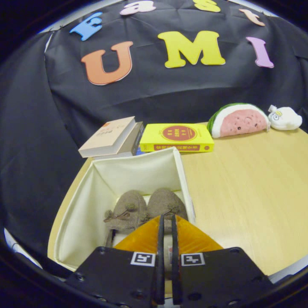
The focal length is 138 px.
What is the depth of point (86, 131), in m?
0.771
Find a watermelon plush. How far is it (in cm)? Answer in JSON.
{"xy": [239, 120], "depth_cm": 50.3}
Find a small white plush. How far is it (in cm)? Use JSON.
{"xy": [286, 118], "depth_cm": 49.0}
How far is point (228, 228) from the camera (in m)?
0.237
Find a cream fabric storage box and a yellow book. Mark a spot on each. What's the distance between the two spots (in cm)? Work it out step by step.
Cream fabric storage box: at (91, 205), depth ~ 21.4 cm
Yellow book: at (179, 138), depth ~ 49.7 cm
Gap across the image ~ 25.9 cm
Depth gap = 49.7 - 21.4 = 28.3 cm
Total distance = sqrt(gap across the image**2 + depth gap**2) = sqrt(25.9**2 + 28.3**2) = 38.4 cm
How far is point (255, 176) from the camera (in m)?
0.356
